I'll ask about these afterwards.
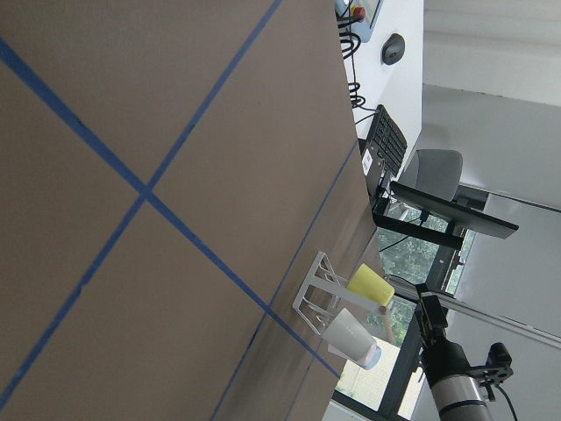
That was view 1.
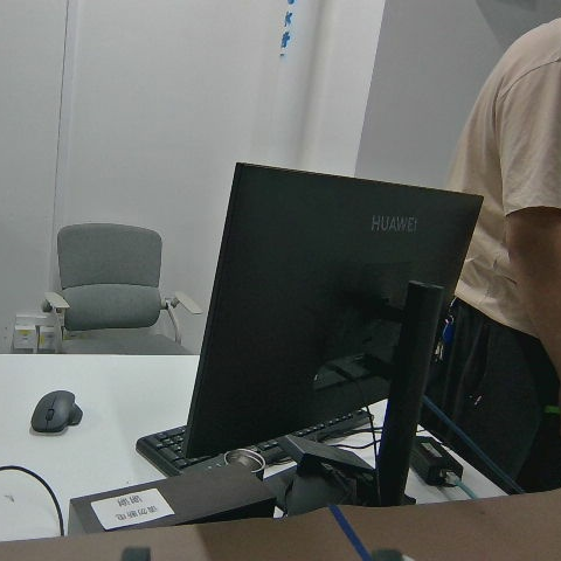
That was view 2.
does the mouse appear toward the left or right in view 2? left
